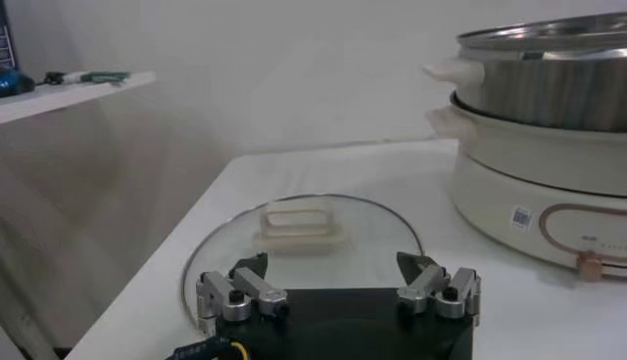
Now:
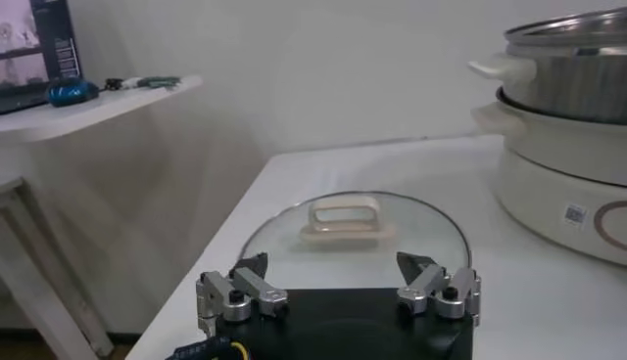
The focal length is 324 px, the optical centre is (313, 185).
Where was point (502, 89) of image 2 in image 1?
[455, 93]
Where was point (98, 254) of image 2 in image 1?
[42, 263]
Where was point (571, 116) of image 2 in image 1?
[517, 120]
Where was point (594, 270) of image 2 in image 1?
[539, 272]
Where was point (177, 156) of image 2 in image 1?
[131, 156]
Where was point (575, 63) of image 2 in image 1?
[520, 66]
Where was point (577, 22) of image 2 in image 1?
[525, 30]
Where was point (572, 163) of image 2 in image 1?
[519, 167]
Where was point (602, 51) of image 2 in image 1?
[544, 55]
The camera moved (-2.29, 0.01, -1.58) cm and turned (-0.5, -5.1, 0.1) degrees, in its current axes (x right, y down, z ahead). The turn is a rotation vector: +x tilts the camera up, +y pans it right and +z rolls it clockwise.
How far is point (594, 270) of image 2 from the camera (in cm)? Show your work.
Match in image 1: (539, 272)
Lens distortion: small
Corrected for the turn = (539, 272) rotated by (0.5, 5.1, -0.1) degrees = (584, 275)
Shift in x = 584 - 594 = -10 px
Pixels from centre = 584 - 313 = 271 px
Depth = (focal length * move right - pixels from centre * move ahead) / shift = (324 * (-2.29) - 271 * (-1.58)) / (-10) = (-741.96 - (-428.18)) / (-10) = -313.78 / (-10) = 31.4 cm
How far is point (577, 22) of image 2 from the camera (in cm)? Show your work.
Match in image 1: (525, 30)
Lens distortion: small
Corrected for the turn = (525, 30) rotated by (0.5, 5.1, -0.1) degrees = (570, 16)
Shift in x = 570 - 577 = -7 px, too small to triangulate
Estimated depth: about 42.3 cm
